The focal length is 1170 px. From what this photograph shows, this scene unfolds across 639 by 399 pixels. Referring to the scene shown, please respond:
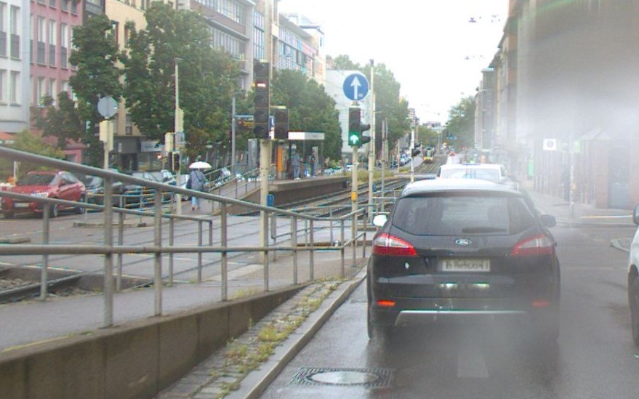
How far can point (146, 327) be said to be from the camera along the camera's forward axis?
7331 mm

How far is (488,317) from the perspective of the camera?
388 inches

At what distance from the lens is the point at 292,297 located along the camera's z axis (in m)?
13.7

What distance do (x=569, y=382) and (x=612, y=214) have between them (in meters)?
33.3

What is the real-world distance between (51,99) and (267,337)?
51085 millimetres

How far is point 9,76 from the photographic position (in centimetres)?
5696

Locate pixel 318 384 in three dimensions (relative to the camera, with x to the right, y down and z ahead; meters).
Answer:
(-0.01, 1.28, 8.66)

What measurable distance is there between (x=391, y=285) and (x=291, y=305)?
2.93m

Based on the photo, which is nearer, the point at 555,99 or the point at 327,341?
the point at 327,341

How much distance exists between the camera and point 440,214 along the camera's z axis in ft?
32.8

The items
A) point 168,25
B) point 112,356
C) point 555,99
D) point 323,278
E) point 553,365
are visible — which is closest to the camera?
point 112,356

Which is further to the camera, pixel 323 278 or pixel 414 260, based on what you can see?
pixel 323 278

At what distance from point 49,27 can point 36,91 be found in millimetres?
3641

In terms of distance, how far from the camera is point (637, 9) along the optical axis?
44.3 m

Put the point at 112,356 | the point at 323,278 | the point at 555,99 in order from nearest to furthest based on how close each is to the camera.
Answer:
the point at 112,356 → the point at 323,278 → the point at 555,99

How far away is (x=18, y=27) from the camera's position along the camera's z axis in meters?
58.4

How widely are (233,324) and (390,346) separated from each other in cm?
138

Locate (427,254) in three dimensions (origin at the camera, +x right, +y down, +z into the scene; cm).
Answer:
(91, 44, 995)

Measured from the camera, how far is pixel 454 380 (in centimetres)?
990

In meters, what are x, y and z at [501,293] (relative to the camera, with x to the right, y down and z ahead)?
(1.53, 0.76, 9.84)

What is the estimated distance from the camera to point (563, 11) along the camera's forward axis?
61423 mm

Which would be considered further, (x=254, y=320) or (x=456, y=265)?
(x=254, y=320)

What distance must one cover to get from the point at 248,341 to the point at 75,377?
373 centimetres
